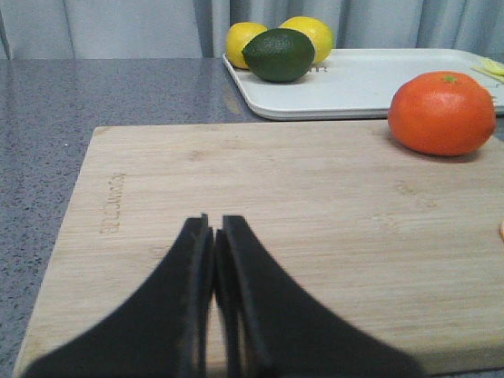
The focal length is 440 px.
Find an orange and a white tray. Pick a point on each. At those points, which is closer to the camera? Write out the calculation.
Orange: pixel (442, 115), depth ~ 31.3 cm
White tray: pixel (355, 84), depth ~ 55.0 cm
Comparison: 31.3 < 55.0
Closer: orange
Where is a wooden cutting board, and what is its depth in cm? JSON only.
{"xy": [383, 229], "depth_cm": 24.8}
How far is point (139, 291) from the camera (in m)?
0.08
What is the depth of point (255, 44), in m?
0.53
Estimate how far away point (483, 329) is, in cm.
18.4
